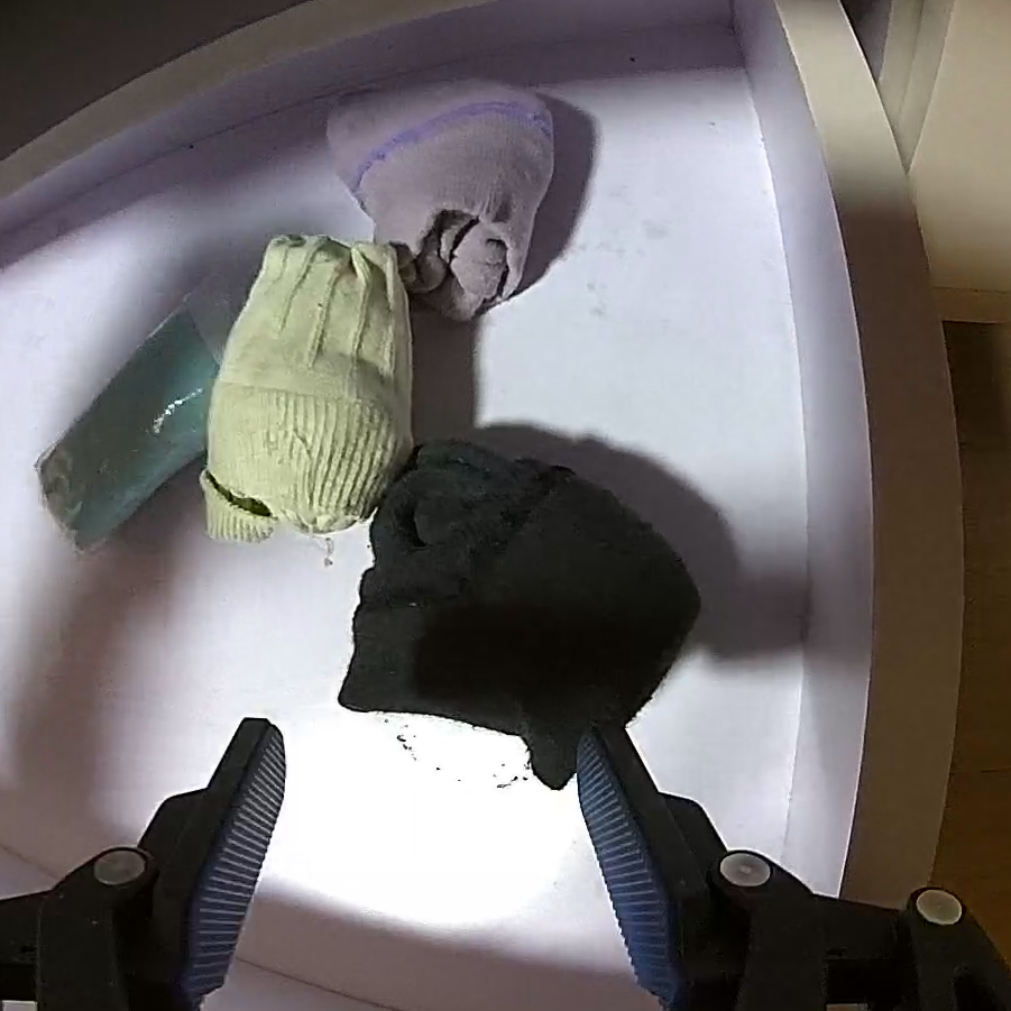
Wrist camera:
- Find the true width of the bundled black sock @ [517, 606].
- 7.5 centimeters
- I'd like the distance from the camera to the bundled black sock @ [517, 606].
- 15.1 centimeters
